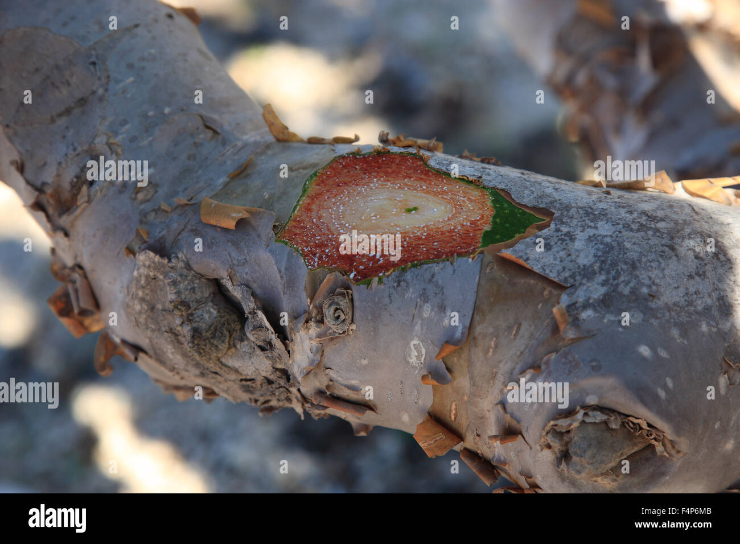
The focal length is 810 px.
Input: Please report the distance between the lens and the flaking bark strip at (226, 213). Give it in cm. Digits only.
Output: 24.6
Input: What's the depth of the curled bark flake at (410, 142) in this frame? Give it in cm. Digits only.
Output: 26.4
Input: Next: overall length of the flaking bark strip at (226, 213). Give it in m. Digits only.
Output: 0.021
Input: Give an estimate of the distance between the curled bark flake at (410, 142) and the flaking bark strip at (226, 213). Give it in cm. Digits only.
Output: 6.5
